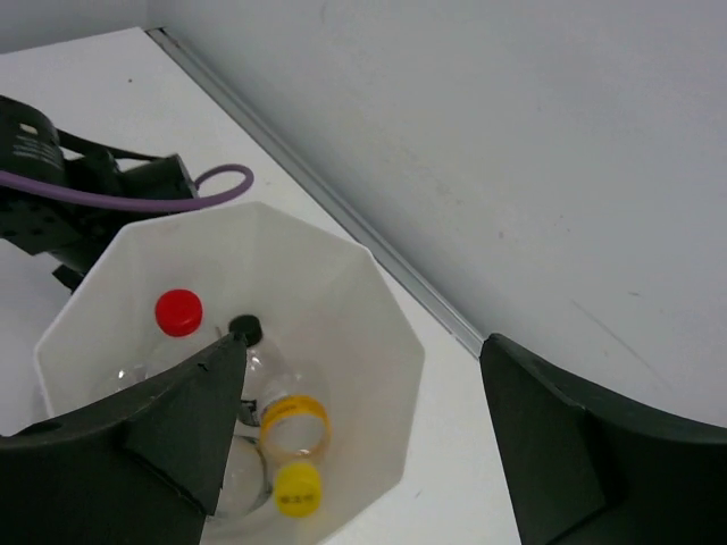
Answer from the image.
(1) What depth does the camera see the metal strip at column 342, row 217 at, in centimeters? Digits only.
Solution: 72.6
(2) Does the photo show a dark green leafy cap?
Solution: No.
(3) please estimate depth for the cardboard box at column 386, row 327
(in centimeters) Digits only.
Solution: No cardboard box in view.
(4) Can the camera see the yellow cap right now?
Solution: Yes.
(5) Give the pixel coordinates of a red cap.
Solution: column 177, row 312
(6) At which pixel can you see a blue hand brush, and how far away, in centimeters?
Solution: Not in view.
